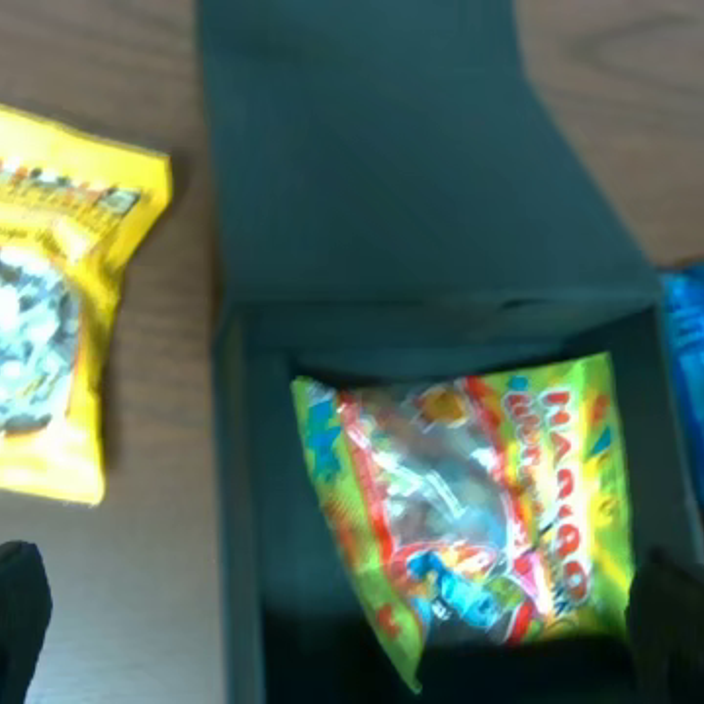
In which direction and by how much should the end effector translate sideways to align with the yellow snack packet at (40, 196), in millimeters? left by 124 mm
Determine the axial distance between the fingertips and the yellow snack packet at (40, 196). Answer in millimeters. around 198 mm
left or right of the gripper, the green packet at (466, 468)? right
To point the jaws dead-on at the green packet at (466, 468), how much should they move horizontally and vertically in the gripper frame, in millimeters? right by 63 mm / down by 111 mm
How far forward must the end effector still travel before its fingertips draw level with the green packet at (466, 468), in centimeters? around 17.8 cm
